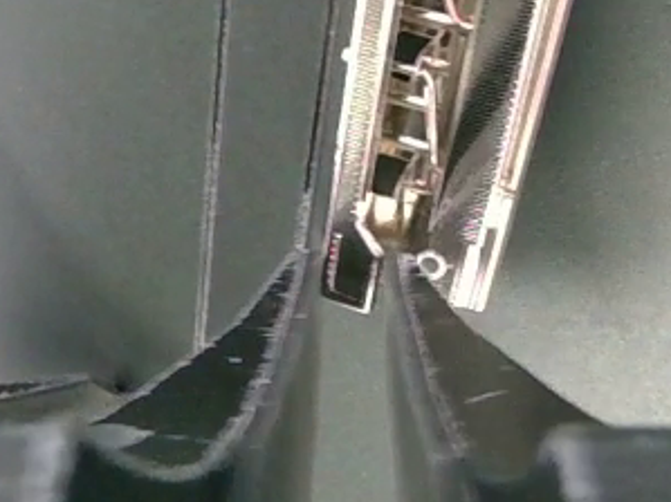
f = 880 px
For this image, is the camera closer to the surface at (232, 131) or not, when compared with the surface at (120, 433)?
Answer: Nope.
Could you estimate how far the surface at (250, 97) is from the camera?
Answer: ~6.1 inches.
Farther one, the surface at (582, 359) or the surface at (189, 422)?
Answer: The surface at (582, 359).
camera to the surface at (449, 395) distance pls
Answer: ~3.4 inches.
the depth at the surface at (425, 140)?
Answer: ~5.6 inches.
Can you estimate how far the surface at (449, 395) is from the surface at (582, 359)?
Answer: ~3.0 inches.
